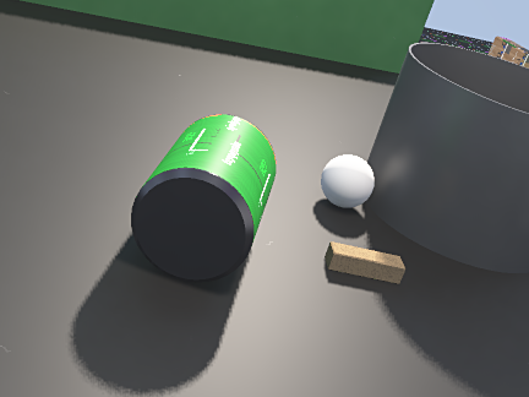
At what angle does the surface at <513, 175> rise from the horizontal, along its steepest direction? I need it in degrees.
89
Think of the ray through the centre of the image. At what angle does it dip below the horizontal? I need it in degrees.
25
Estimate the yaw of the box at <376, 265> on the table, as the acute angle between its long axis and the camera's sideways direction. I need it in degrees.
5
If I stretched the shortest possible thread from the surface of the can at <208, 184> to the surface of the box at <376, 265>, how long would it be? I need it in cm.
5
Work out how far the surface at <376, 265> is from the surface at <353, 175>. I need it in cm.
9
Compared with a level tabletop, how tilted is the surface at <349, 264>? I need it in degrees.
89
